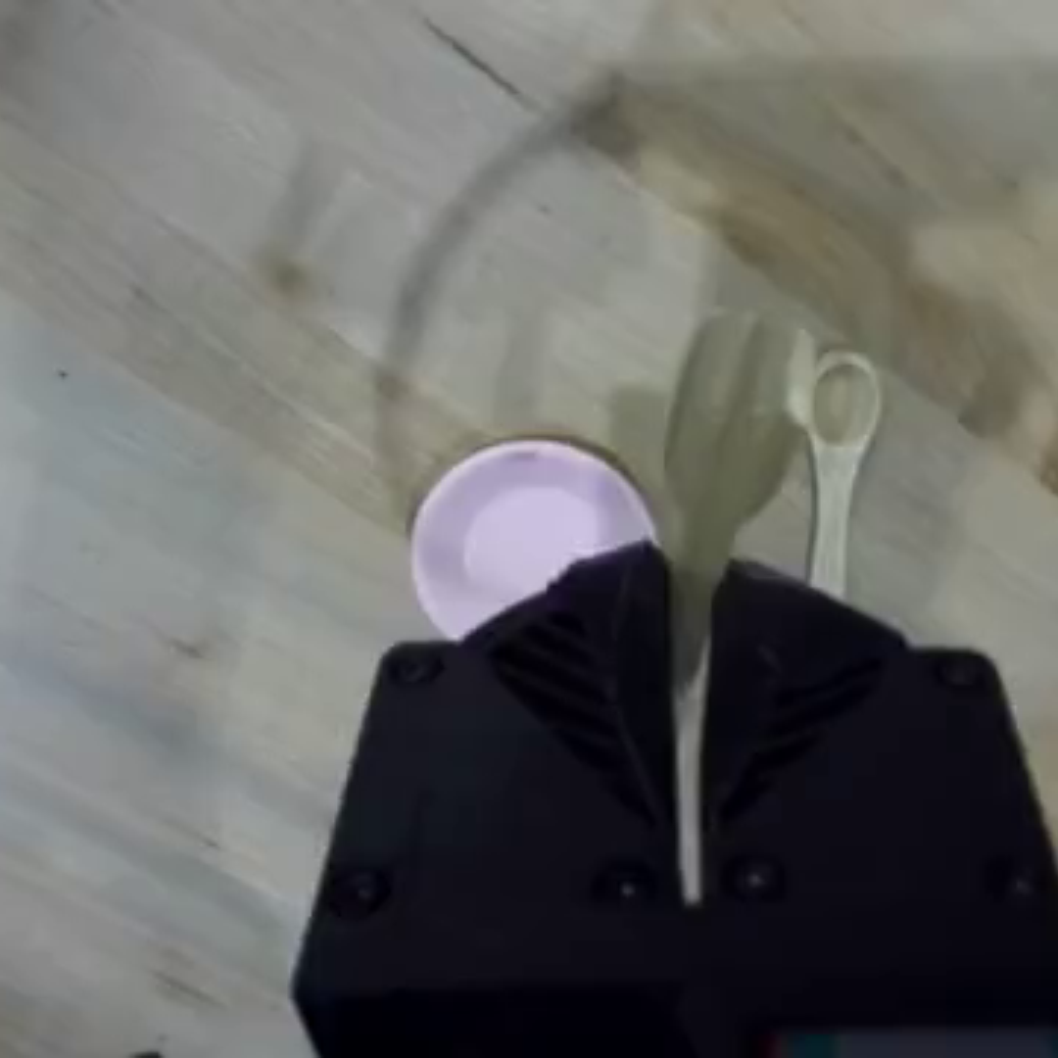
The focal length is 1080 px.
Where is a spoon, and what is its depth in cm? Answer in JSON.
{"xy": [841, 468], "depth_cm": 35.0}
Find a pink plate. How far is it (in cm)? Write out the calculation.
Pixel: (518, 530)
Endpoints: (413, 572), (615, 469)
Size in pixels = √((615 - 413)² + (572 - 469)²) = 227 px
Physical size ≈ 7.4 cm
Depth = focal length × physical size / size in pixels = 1080 × 7.4 / 227 = 35.2 cm
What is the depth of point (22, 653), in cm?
35.9
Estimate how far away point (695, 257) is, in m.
0.328
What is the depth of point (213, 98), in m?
0.306
